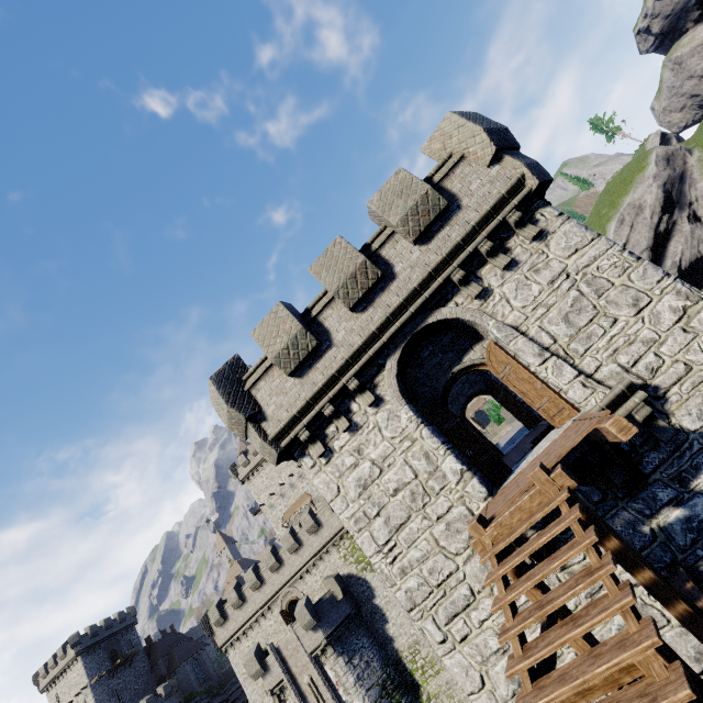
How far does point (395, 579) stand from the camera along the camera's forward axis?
8.51 metres

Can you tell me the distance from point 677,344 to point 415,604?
819 centimetres

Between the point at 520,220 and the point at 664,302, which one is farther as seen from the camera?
the point at 520,220

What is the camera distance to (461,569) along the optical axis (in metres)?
8.05

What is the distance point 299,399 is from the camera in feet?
32.7

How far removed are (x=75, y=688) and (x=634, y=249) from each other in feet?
369

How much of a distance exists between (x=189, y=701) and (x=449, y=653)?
77488 millimetres

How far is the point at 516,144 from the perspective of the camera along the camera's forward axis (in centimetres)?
965

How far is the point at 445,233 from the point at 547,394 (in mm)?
4883

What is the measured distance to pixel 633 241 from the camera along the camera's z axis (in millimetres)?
53938

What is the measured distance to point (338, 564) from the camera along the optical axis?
35.2 m

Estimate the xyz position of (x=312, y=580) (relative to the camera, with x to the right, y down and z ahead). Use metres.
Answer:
(-3.98, 23.35, 35.84)

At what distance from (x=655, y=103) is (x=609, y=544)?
104 m

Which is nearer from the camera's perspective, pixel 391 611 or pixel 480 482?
pixel 480 482

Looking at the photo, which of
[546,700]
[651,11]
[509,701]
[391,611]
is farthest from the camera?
[651,11]

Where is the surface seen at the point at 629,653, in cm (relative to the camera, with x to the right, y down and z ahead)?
(258, 280, 326)

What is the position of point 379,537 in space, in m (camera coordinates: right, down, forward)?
(0.71, 4.69, 8.85)

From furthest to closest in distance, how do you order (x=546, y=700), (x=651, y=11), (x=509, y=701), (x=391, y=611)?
1. (x=651, y=11)
2. (x=391, y=611)
3. (x=509, y=701)
4. (x=546, y=700)

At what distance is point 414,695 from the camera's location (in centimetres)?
3041

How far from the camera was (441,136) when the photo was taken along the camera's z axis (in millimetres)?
9945

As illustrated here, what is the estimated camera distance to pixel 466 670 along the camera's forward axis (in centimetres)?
762

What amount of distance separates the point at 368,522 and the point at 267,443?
3.45 m
